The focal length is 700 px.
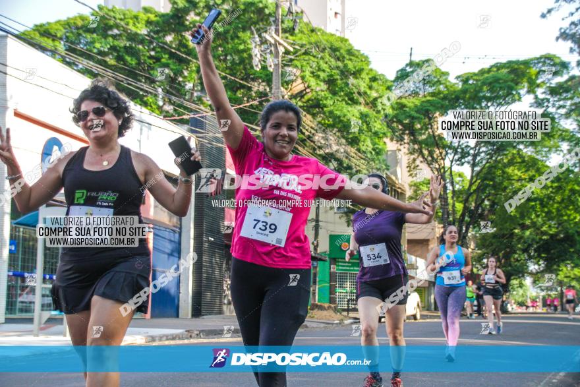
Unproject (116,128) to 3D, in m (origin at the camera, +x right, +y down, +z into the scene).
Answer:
(-1.05, -0.40, 4.25)

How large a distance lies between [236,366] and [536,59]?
27.3m

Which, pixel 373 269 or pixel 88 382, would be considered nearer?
pixel 88 382

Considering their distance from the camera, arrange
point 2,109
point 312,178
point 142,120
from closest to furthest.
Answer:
1. point 312,178
2. point 2,109
3. point 142,120

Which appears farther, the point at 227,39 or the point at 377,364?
the point at 227,39

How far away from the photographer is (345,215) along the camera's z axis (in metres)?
35.3

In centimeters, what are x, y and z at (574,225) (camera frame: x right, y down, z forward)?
(1607, 182, 3947)

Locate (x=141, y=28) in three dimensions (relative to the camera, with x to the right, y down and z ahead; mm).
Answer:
(-6503, -7238, 30562)

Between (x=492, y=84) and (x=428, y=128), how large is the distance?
12.2 feet

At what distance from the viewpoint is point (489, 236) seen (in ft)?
147

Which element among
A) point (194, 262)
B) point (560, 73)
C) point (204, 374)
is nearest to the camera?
point (204, 374)

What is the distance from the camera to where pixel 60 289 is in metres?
3.87

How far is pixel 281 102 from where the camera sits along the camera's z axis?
13.9 ft

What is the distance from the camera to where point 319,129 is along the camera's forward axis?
89.8ft

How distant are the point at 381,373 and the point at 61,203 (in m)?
8.23

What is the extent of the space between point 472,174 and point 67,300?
1266 inches

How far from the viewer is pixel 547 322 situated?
27.3m

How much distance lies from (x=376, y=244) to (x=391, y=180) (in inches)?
1461

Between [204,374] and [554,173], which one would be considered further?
[554,173]

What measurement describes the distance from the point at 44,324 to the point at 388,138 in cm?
1846

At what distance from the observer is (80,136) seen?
61.9 feet

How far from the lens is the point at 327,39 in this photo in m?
29.9

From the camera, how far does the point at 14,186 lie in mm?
4102
